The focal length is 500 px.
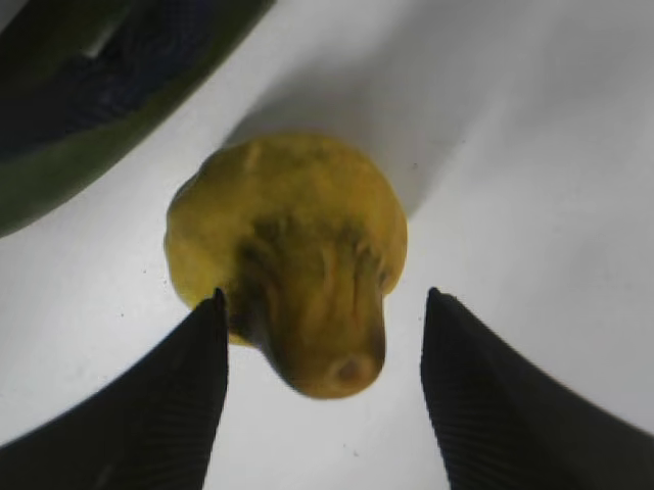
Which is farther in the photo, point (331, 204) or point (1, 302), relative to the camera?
point (1, 302)

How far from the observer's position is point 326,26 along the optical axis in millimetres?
165

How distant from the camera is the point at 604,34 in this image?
16.4 cm

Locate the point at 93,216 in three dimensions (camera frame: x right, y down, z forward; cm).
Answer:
(-8.9, -0.3, 19.0)

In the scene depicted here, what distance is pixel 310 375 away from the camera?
0.105 metres

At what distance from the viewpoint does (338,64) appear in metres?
0.169

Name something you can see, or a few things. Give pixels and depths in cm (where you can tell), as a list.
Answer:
- pear [296, 225]: 12.1 cm
- cucumber [83, 152]

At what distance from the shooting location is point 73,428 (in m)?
0.069

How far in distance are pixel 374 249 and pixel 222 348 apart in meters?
0.044

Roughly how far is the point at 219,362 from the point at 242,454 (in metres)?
0.133

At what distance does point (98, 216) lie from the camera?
0.623 feet

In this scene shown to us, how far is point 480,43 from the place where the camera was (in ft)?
0.542

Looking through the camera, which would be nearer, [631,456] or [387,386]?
[631,456]

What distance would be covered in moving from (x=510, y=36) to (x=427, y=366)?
11.2 centimetres

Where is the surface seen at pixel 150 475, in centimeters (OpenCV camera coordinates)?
(-2.5, 3.5, 7.1)

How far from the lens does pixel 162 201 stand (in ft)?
0.612

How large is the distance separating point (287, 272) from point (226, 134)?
0.080 meters

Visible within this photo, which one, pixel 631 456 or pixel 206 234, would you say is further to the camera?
pixel 206 234
